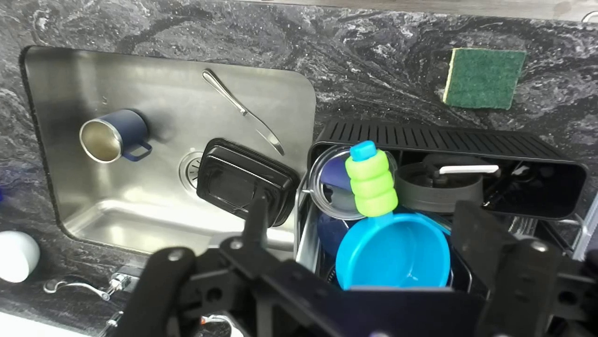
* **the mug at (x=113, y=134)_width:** 8.4 centimeters
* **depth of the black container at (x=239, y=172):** 69.5 centimeters
